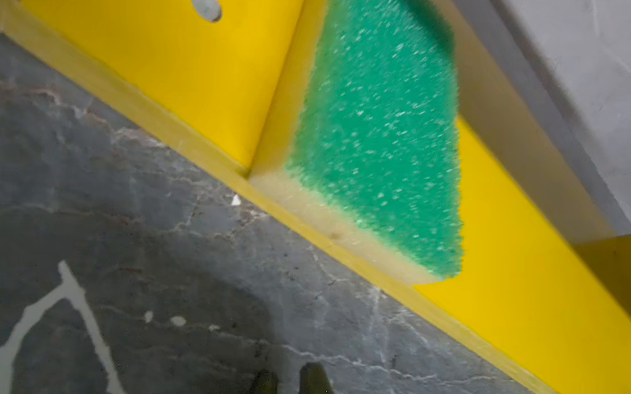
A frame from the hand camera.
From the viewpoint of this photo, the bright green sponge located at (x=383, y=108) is 4.7 in away.
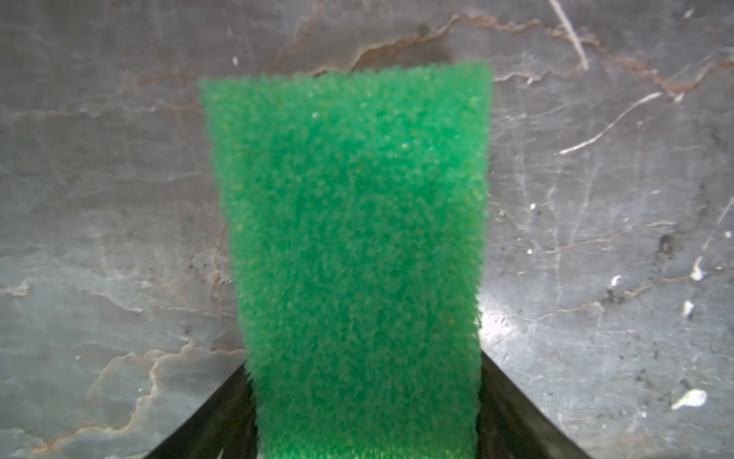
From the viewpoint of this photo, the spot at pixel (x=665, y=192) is 3.3 in away.
